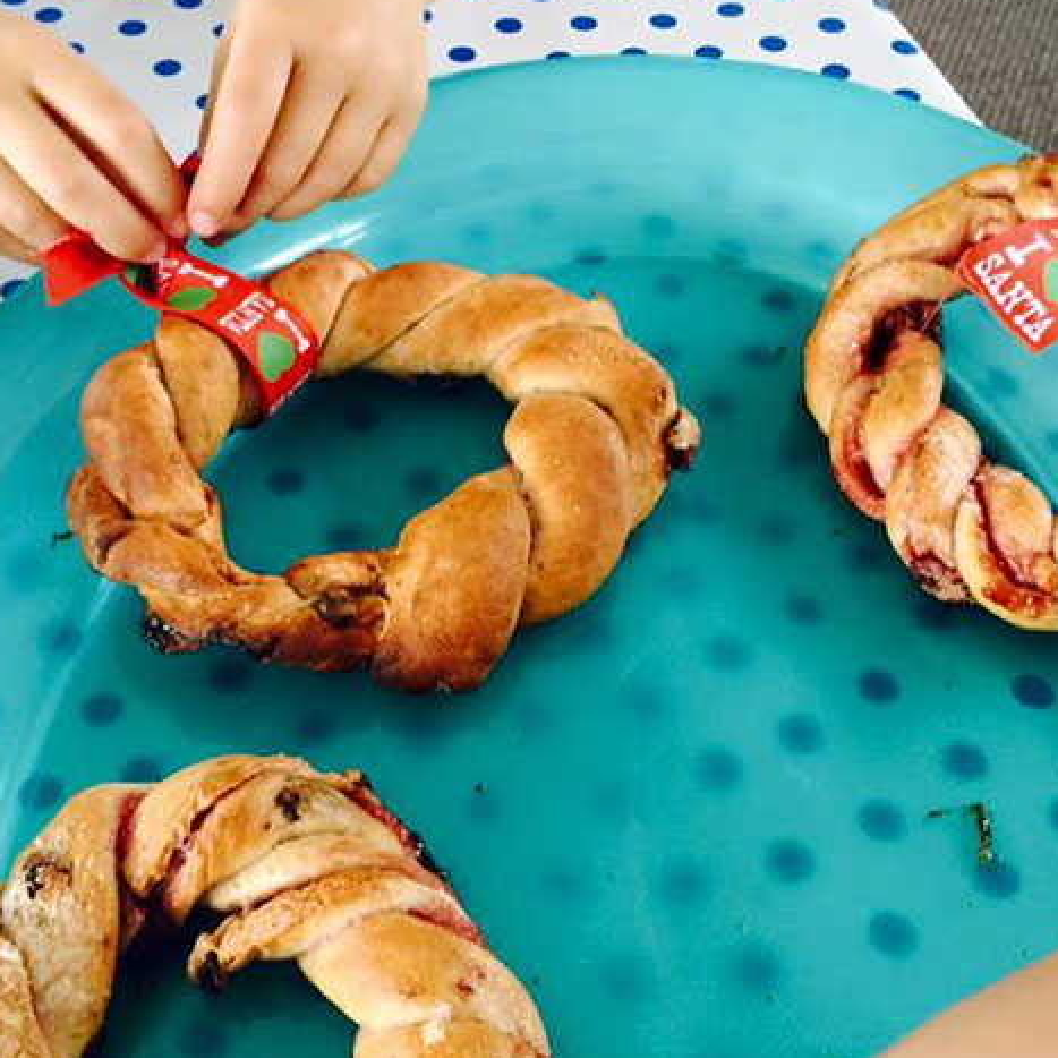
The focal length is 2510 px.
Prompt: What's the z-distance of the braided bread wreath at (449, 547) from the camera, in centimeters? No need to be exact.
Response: That's 65 centimeters.

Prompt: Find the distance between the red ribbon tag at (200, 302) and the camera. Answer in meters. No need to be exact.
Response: It's roughly 0.68 meters from the lens.

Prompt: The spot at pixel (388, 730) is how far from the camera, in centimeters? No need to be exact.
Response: Roughly 65 centimeters from the viewpoint.

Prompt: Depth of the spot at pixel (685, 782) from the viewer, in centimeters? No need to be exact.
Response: 63 centimeters or so.

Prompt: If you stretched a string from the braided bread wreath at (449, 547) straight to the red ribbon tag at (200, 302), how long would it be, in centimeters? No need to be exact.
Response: Approximately 10 centimeters.

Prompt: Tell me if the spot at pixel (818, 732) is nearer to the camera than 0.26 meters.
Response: no

